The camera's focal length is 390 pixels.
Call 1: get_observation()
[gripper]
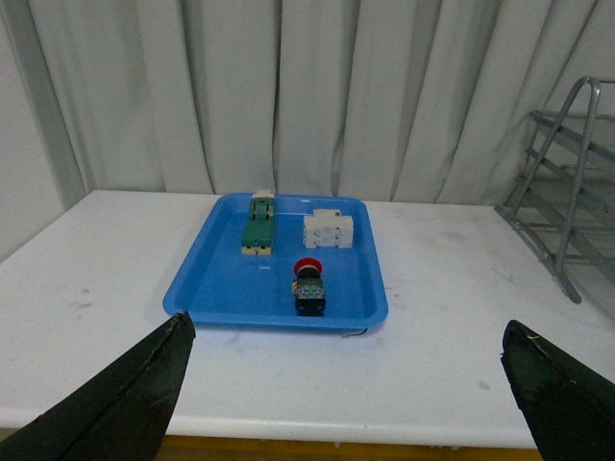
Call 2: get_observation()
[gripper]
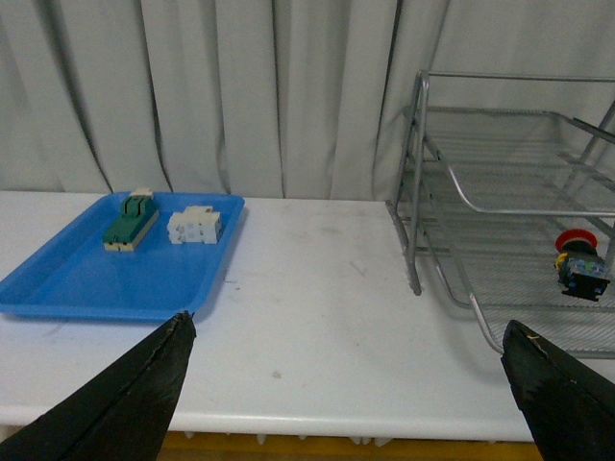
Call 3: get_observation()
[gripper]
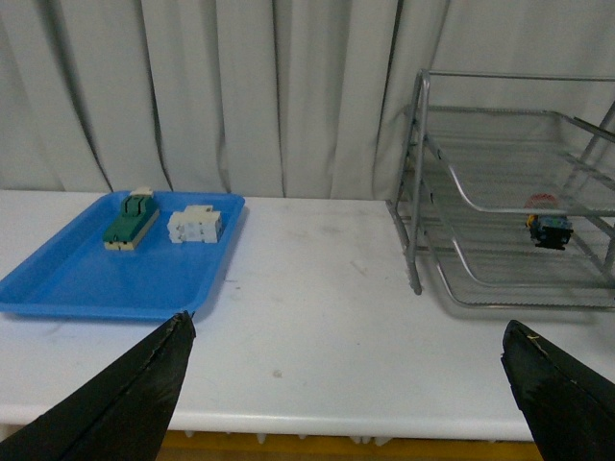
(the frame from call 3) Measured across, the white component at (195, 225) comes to 0.080 m.
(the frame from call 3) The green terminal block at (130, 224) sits 0.599 m from the camera.
